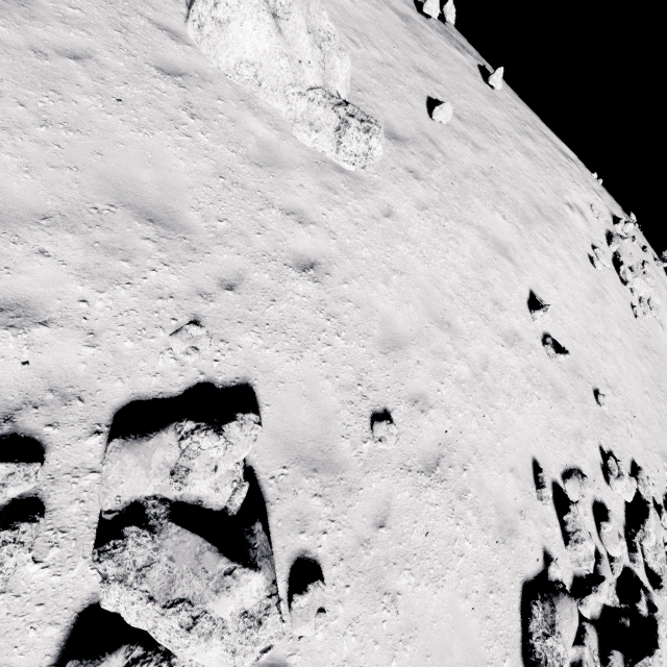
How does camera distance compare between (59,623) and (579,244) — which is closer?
(59,623)

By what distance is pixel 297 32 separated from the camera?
695cm

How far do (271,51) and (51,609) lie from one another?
865 centimetres

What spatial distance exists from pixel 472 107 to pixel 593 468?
12484 mm

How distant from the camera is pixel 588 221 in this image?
1527 cm

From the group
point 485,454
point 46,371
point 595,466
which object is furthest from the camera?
point 595,466

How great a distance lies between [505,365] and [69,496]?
8.40 metres

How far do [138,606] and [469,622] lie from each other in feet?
16.2

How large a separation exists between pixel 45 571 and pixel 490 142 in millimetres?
15276

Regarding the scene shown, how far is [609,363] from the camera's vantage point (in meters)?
11.6

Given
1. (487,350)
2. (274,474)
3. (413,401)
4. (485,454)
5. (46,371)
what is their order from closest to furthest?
(46,371), (274,474), (413,401), (485,454), (487,350)

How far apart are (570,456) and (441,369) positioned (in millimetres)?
4699

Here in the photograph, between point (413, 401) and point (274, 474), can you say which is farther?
point (413, 401)

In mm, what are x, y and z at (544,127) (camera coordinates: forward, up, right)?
(17281, 10666, 10936)

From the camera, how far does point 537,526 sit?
688 centimetres

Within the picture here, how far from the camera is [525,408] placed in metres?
8.02

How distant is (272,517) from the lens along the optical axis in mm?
4148

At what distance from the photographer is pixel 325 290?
19.3ft

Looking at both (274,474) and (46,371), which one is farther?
(274,474)

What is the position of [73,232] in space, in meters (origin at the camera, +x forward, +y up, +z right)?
(4.05, 1.22, -3.16)

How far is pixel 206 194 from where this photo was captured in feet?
17.3

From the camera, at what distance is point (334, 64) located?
25.9 feet

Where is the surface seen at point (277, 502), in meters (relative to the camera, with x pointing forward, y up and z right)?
(4.24, -2.15, -0.71)
